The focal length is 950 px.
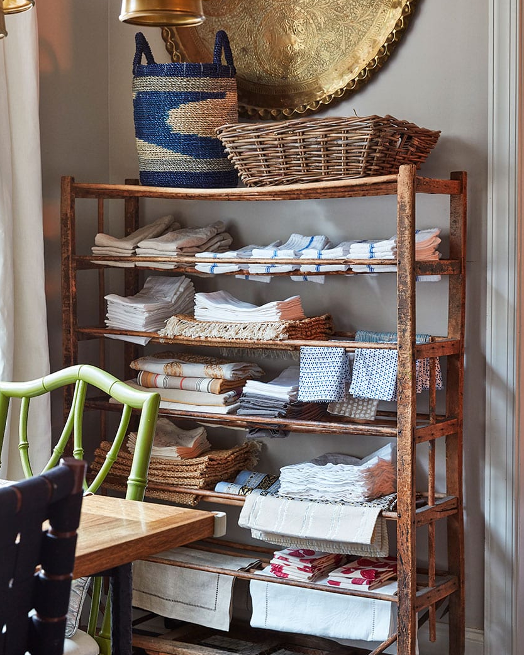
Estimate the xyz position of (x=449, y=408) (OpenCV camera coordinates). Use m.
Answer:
(0.51, 0.22, 2.59)

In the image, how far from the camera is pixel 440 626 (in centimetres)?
269

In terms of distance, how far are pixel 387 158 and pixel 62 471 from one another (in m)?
1.53

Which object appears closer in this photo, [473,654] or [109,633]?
[109,633]

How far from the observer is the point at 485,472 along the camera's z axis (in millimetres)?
2583

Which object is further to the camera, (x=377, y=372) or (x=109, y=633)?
(x=377, y=372)

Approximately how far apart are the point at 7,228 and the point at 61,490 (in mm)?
1646

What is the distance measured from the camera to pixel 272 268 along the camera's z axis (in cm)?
257

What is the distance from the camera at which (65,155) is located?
9.86ft

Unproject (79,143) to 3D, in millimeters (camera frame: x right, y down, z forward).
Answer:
(-589, -595, 3052)

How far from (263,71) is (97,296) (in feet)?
3.01

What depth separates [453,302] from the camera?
101 inches

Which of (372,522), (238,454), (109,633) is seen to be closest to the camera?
(109,633)

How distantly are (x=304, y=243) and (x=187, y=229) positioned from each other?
1.36 ft

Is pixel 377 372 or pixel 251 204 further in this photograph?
pixel 251 204

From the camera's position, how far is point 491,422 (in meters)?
2.55

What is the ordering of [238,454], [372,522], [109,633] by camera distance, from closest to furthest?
1. [109,633]
2. [372,522]
3. [238,454]

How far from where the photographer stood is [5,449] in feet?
8.60

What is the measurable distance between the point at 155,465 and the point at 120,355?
0.55 m

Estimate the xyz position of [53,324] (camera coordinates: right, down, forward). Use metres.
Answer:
(-0.66, -0.01, 2.97)

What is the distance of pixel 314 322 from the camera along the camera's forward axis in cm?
264

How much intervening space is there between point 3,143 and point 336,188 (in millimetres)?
923

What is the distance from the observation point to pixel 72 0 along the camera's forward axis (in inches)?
119
